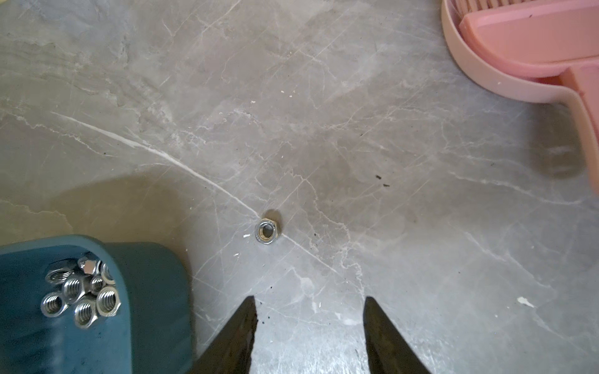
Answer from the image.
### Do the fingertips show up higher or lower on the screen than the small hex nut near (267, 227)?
In the picture, the fingertips appear lower than the small hex nut near (267, 227).

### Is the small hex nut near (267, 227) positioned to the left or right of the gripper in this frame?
Left, no doubt.

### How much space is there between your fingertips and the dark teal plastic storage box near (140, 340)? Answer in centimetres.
11.0 cm away.

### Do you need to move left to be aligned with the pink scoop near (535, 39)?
no

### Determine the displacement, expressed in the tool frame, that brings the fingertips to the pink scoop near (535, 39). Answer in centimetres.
Measured from the fingertips in the gripper's own frame, the pink scoop near (535, 39) lies 16.3 cm to the right, 10.9 cm up and 11.6 cm forward.

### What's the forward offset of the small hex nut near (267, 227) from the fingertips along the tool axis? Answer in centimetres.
8.4 cm along the approach axis.

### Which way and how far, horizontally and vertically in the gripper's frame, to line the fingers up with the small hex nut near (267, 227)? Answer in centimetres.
It's 3.2 cm to the left and 2.1 cm down in the gripper's frame.

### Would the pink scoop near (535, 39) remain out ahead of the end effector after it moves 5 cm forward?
yes

